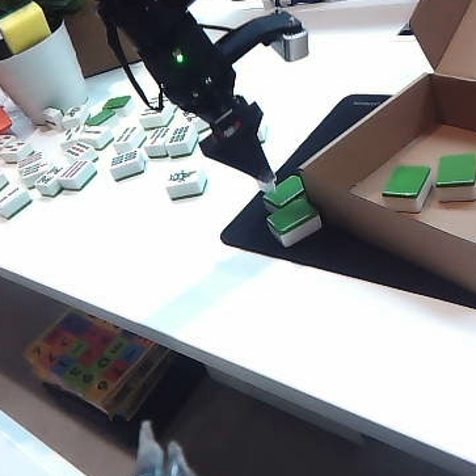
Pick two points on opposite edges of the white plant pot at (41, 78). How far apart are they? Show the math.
True size ~ 13.7 cm
Edges: (9, 96), (77, 60)
Size in pixels = sqrt((77 - 9)**2 + (96 - 60)**2) = 77 px
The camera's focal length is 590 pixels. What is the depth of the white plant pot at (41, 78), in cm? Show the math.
Distance = focal length * true size / size in pixels = 590 * 13.7 / 77 = 105.0 cm
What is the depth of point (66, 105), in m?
1.076
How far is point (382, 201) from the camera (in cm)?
58.3
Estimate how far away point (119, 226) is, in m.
0.726
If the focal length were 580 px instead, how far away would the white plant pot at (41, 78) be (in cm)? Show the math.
Distance = focal length * true size / size in pixels = 580 * 13.7 / 77 = 103.2 cm
